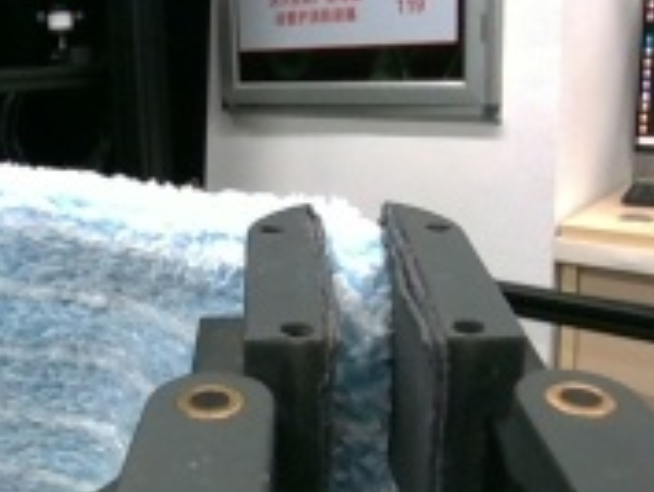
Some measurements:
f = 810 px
Operator: Depth to the towel located at (53, 334), please.
Robot: About 0.5 ft from the camera.
Operator: What's the depth of the surface at (474, 160) in this frame?
Robot: 4.7 ft.
Operator: Which of the surface at (242, 1) and the surface at (585, 275) is at the front, depth-wise?
Robot: It's the surface at (585, 275).
Operator: Along the viewing direction, how far away is the surface at (589, 57)?
Robot: It's roughly 4.7 ft from the lens.
Operator: Please determine how far apart the surface at (589, 57) and the surface at (556, 123) are.
Robot: Just about 0.6 ft.
Operator: distance camera the surface at (511, 271)
Robot: 4.7 ft, roughly.
Operator: From where this photo was taken, how far away is the surface at (556, 123)?
Robot: Estimated at 4.4 ft.
